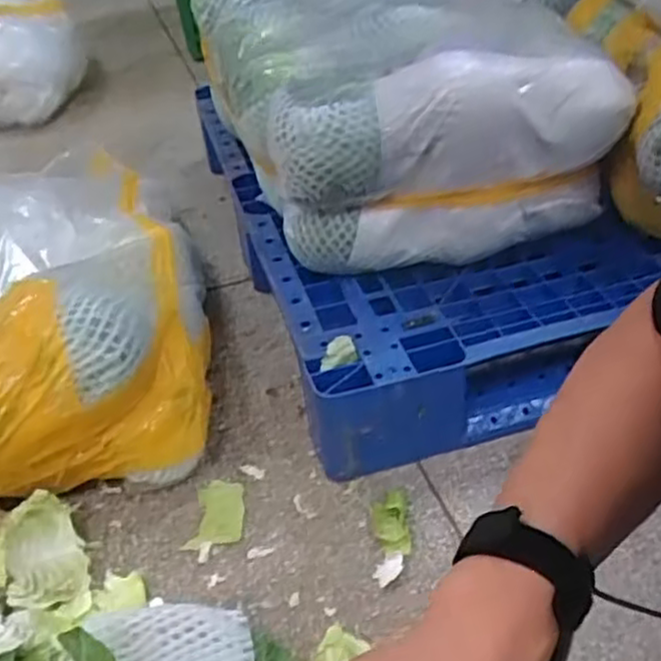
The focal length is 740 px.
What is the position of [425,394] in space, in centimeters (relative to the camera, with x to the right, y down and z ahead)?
(10.7, 7.2, 83.1)

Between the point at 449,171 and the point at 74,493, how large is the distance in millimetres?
577

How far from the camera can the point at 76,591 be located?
786 millimetres

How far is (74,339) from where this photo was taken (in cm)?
75.6

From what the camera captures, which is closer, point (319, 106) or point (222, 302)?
point (319, 106)

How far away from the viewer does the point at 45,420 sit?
75.8cm

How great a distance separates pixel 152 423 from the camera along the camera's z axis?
85.0 centimetres

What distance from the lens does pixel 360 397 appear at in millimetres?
807

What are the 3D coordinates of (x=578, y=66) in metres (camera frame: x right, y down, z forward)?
(0.265, -0.282, 0.783)

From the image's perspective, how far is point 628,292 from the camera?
888mm

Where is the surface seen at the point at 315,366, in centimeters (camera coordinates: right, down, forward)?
(-1.6, 4.1, 84.7)

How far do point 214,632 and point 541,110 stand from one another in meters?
0.626

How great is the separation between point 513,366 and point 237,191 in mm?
489

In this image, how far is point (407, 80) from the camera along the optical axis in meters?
0.775

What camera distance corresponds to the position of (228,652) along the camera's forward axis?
27.19 inches

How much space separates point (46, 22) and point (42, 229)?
654 mm

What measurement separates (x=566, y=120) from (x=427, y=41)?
0.574 feet

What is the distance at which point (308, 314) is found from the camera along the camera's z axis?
2.991 feet

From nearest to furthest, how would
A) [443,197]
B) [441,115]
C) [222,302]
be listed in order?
[441,115], [443,197], [222,302]

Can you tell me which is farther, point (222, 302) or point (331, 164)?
point (222, 302)

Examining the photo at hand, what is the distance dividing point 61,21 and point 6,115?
0.811 ft

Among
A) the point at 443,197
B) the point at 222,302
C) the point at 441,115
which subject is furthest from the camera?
the point at 222,302

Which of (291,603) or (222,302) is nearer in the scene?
(291,603)
